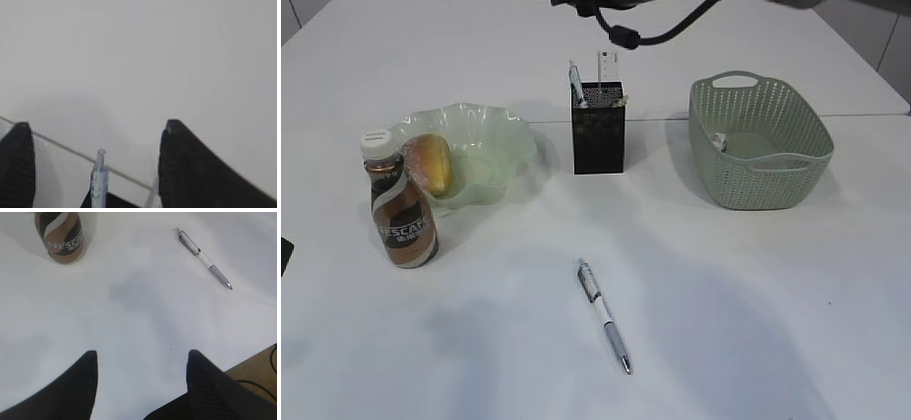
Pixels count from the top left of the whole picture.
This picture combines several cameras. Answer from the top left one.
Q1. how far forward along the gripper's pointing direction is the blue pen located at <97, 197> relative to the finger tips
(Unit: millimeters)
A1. Something like 84 mm.

